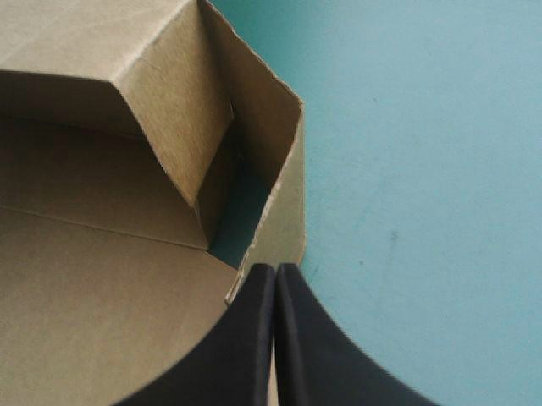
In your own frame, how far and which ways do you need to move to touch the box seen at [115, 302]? Using the gripper's own axes, the move from the fingertips to the box is 12.4 cm to the left, 13.3 cm down and 17.5 cm forward.
